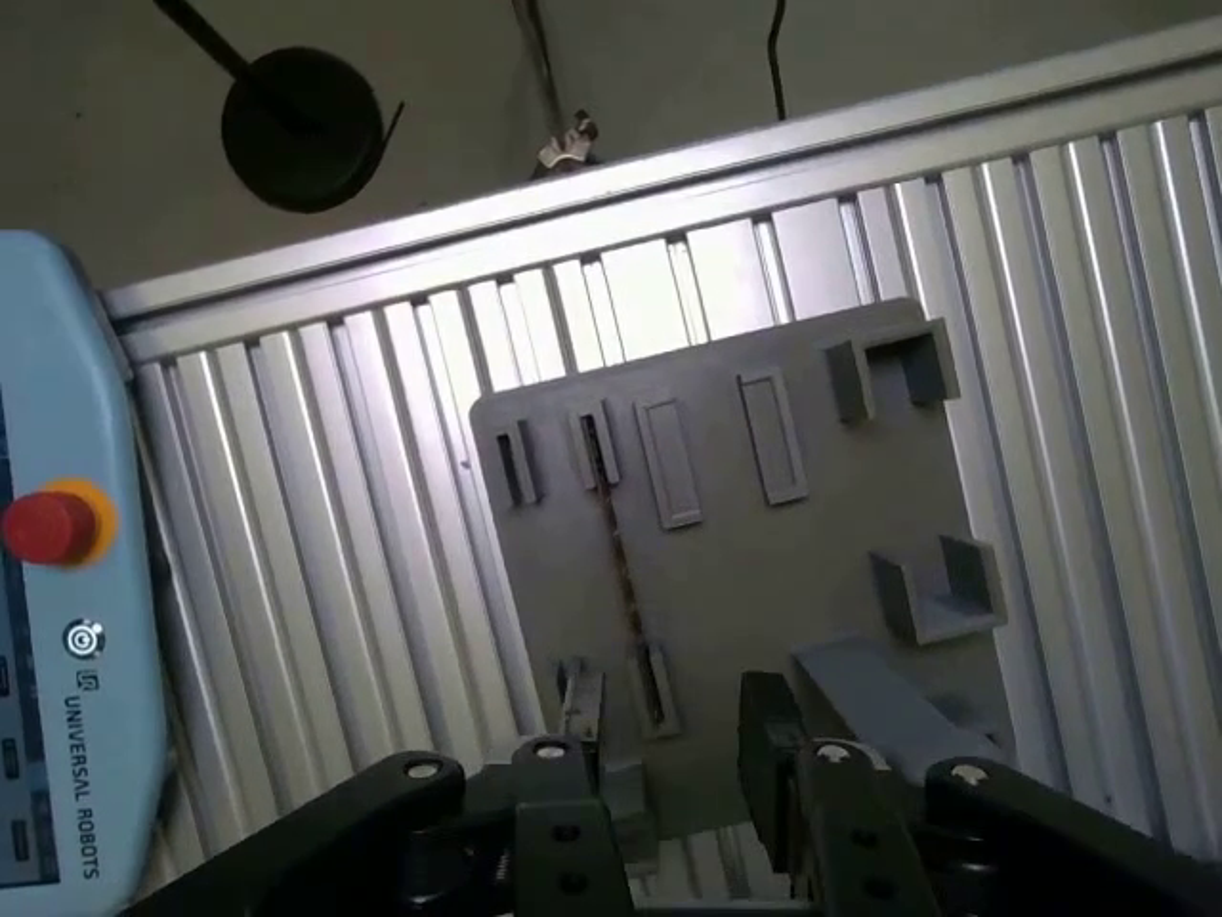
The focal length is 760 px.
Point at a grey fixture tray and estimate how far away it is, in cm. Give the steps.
Position in the image: (778, 463)
Edge pixels: (524, 629), (966, 524)
Span in the image = sqrt((966 - 524)^2 + (629 - 524)^2) = 454 px
True span: about 20.4 cm
Distance = focal length * true span / span in the image = 760 * 20.4 / 454 = 34.1 cm
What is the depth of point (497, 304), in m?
0.340
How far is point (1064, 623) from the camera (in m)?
0.344
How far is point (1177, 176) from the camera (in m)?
0.334
